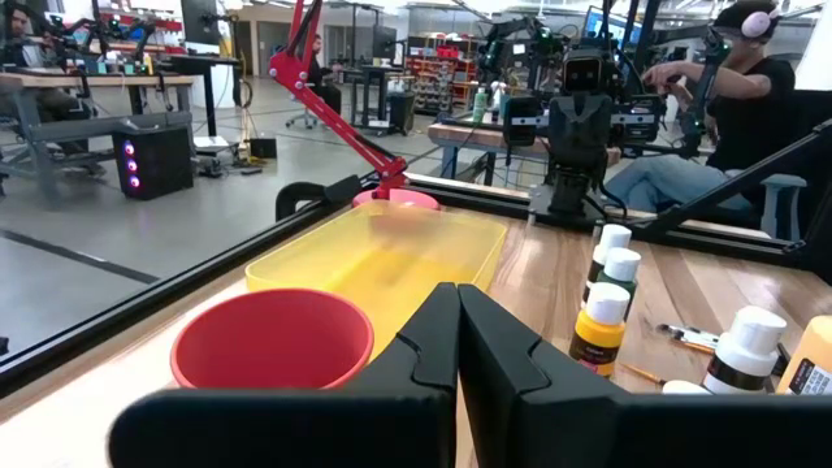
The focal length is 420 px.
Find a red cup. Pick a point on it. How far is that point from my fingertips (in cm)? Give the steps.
Where the fingertips would meet: pixel (457, 311), depth ≈ 11.0 cm
Red cup: pixel (281, 338), depth ≈ 23.3 cm
Ahead = object depth - fingertip depth = 23.3 - 11.0 = 12.3 cm
Right of the fingertips ≈ -8.6 cm
Down from the fingertips ≈ 3.7 cm
Straight-line distance = √(ahead² + right² + down²) = √(12.3² + (-8.6)² + 3.7²) = 15.5 cm
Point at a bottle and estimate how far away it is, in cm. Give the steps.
Position in the image: (599, 325)
Opposite edges: (578, 321), (622, 335)
Size in pixels = √((622 - 578)² + (335 - 321)²) = 46 px
Physical size ≈ 3.2 cm
Distance from the camera = focal length × physical size / size in pixels = 420 × 3.2 / 46 = 29.2 cm
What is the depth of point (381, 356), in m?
0.068
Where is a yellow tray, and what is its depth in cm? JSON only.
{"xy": [377, 258], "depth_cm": 54.3}
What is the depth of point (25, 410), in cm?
28.7
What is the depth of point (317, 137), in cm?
508.1
